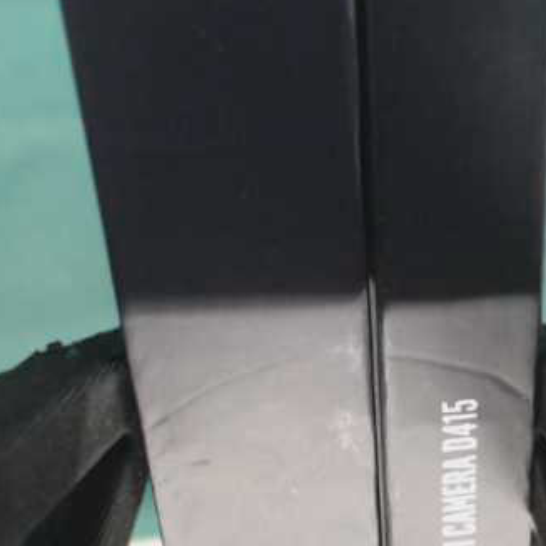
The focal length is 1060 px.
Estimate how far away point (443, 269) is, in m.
0.125
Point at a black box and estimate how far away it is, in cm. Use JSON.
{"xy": [211, 14], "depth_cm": 10.8}
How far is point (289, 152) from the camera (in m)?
0.117
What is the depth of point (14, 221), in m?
0.429
